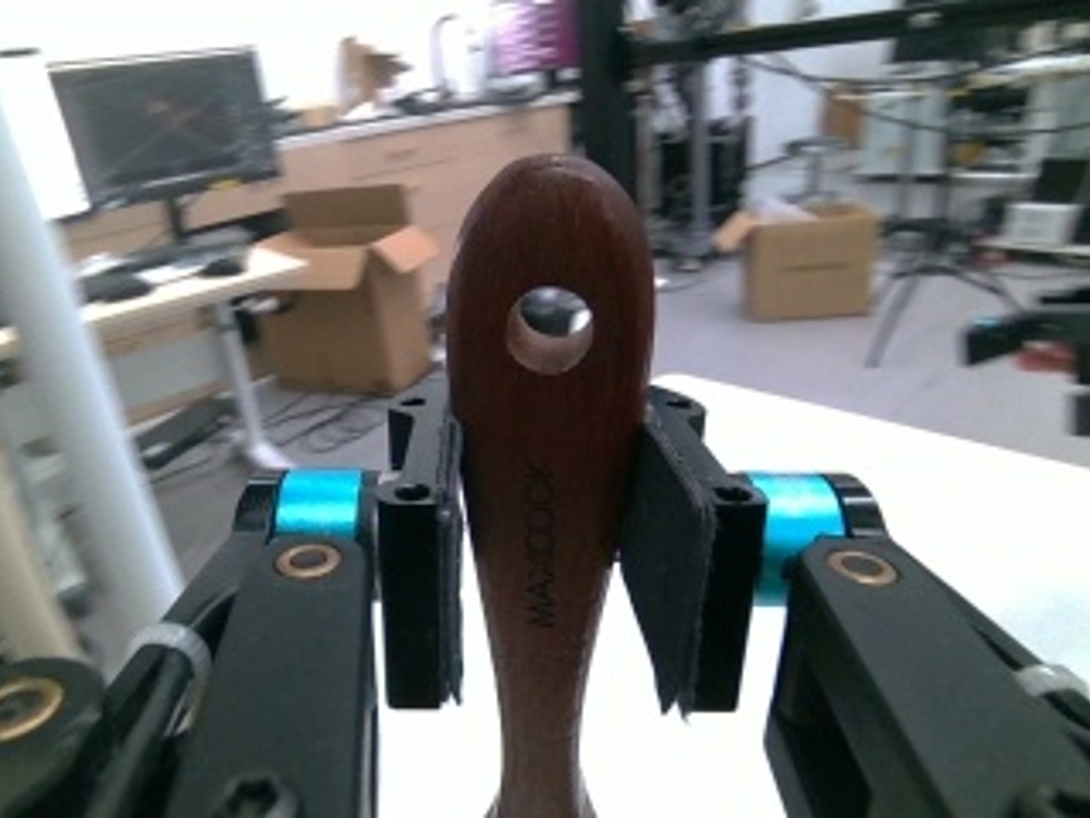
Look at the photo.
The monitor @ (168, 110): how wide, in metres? 0.327
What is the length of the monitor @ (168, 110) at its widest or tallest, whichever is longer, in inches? 19.2
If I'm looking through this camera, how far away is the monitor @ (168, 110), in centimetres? 178.0
